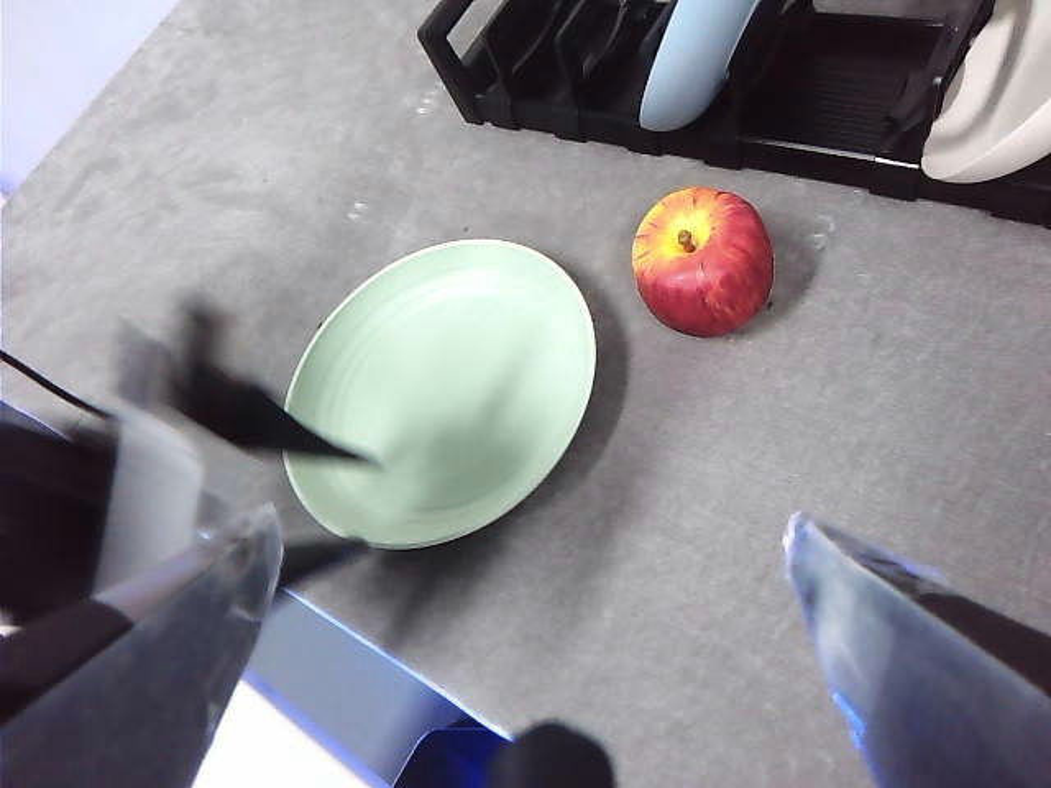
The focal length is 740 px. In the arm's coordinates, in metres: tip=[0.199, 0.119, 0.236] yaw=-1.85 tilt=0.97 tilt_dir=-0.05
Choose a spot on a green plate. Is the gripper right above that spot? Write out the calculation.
Green plate: pixel (452, 386)
Spot straight below the gripper: (700, 723)
Offset right in the picture: about -0.128 m
Offset up in the picture: about 0.192 m
Picture right, in the arm's axes = (cos(yaw), sin(yaw)) = (cos(-1.85), sin(-1.85)) = (-0.276, -0.961)
Picture up, in the arm's axes = (-sin(yaw), cos(yaw)) = (0.961, -0.276)
Move = offset right * picture right + offset up * picture up = -0.128 * (-0.276, -0.961) + 0.192 * (0.961, -0.276) = (0.220, 0.070) m
New position = tip + move = (0.199, 0.119) + (0.220, 0.070) = (0.419, 0.189) m
Length of the move = sqrt(0.220^2 + 0.070^2) = 0.231 m
Lined up (within 0.02 m)? 0.231 >= 0.02, so no
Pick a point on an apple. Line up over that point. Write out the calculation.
Apple: pixel (705, 261)
Spot straight below the gripper: (700, 723)
Offset right in the picture: about 0.033 m
Offset up in the picture: about 0.190 m
Picture right, in the arm's axes = (cos(yaw), sin(yaw)) = (cos(-1.85), sin(-1.85)) = (-0.276, -0.961)
Picture up, in the arm's axes = (-sin(yaw), cos(yaw)) = (0.961, -0.276)
Move = offset right * picture right + offset up * picture up = 0.033 * (-0.276, -0.961) + 0.190 * (0.961, -0.276) = (0.173, -0.084) m
New position = tip + move = (0.199, 0.119) + (0.173, -0.084) = (0.372, 0.035) m
Length of the move = sqrt(0.173^2 + (-0.084)^2) = 0.192 m
Lined up already (within 0.02 m)? 0.192 >= 0.02, so no
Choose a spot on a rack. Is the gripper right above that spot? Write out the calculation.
Rack: pixel (821, 115)
Spot straight below the gripper: (700, 723)
Offset right in the picture: about 0.108 m
Offset up in the picture: about 0.322 m
Picture right, in the arm's axes = (cos(yaw), sin(yaw)) = (cos(-1.85), sin(-1.85)) = (-0.276, -0.961)
Picture up, in the arm's axes = (-sin(yaw), cos(yaw)) = (0.961, -0.276)
Move = offset right * picture right + offset up * picture up = 0.108 * (-0.276, -0.961) + 0.322 * (0.961, -0.276) = (0.280, -0.193) m
New position = tip + move = (0.199, 0.119) + (0.280, -0.193) = (0.479, -0.074) m
Length of the move = sqrt(0.280^2 + (-0.193)^2) = 0.340 m
Lined up (within 0.02 m)? 0.340 >= 0.02, so no
